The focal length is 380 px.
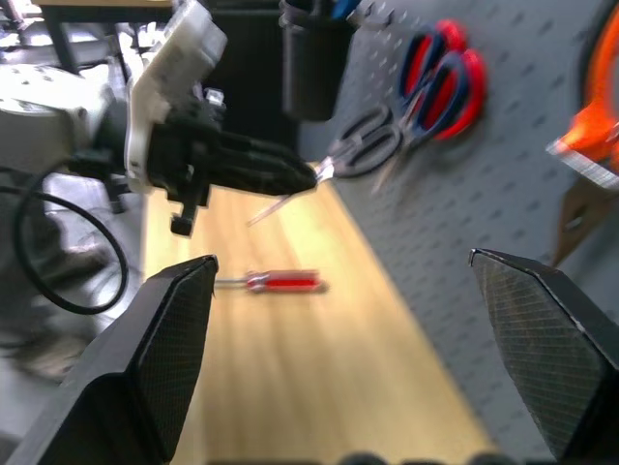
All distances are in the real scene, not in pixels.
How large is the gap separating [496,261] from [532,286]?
0.64 inches

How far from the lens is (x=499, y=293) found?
91mm

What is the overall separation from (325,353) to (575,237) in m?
0.251

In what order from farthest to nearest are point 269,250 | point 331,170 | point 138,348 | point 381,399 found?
1. point 269,250
2. point 381,399
3. point 331,170
4. point 138,348

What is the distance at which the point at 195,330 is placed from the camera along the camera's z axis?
3.42 inches

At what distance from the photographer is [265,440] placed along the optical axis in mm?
316

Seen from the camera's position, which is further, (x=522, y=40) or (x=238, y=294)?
(x=238, y=294)

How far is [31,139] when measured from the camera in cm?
21.9

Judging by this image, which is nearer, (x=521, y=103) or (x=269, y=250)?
(x=521, y=103)

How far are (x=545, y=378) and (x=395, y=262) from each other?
1.231ft

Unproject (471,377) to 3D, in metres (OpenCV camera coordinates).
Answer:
(0.147, 0.129, 0.336)

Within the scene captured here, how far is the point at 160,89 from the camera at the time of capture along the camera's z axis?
0.207 meters

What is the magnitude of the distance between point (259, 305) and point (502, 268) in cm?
35.9

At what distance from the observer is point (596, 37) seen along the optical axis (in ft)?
0.548

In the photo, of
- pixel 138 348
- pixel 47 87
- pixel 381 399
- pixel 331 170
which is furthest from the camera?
pixel 381 399

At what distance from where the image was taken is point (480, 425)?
1.092 ft

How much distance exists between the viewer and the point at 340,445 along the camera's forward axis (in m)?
0.316

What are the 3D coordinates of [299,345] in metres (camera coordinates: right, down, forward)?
(-0.007, 0.116, 0.390)

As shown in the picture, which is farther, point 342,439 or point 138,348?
point 342,439

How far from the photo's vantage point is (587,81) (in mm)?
173

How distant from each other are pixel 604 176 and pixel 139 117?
0.789 feet

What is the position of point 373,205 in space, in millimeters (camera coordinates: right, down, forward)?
(85, -34, 478)

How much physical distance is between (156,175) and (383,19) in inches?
11.44
